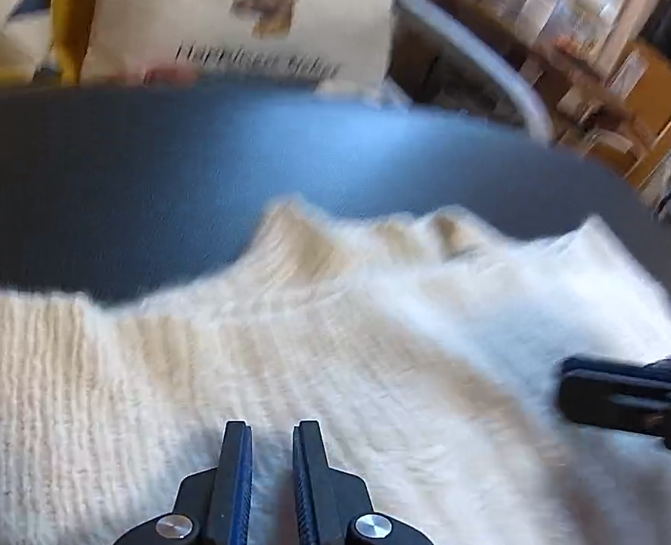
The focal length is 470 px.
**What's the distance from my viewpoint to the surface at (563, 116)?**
45.7 inches, roughly.

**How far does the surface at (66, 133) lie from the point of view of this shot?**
It's roughly 8.8 inches from the lens.

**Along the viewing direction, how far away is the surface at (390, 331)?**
It's 7.0 inches away.

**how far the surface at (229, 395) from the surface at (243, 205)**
Estimated: 4.7 inches.

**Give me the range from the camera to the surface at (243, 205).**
9.1 inches or so.

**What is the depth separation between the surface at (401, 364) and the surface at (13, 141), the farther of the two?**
The gap is 1.5 inches.

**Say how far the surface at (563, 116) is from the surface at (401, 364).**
It's about 49.7 inches.

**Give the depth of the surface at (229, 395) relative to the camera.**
It's about 5.4 inches away.

